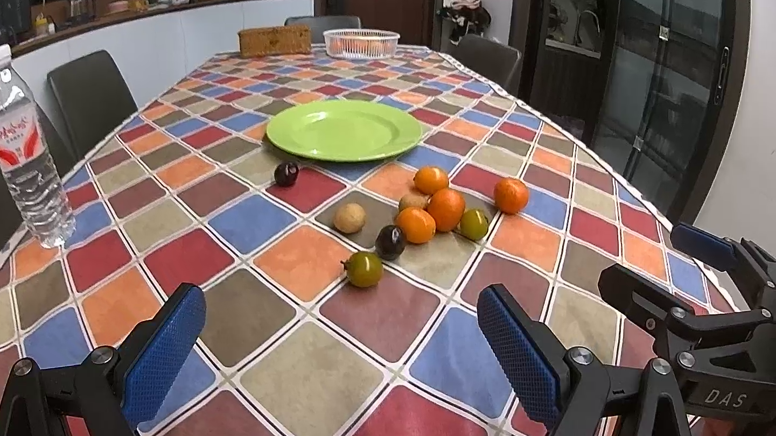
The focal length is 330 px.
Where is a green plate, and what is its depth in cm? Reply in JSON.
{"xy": [328, 131], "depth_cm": 48.3}
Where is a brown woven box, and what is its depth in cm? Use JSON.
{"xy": [284, 38], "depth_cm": 104.8}
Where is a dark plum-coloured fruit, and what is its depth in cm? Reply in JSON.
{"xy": [286, 172], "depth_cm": 35.6}
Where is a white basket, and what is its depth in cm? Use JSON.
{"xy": [352, 43], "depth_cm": 98.9}
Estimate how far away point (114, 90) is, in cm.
100.1
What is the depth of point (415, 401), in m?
0.167
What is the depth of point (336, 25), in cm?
139.7
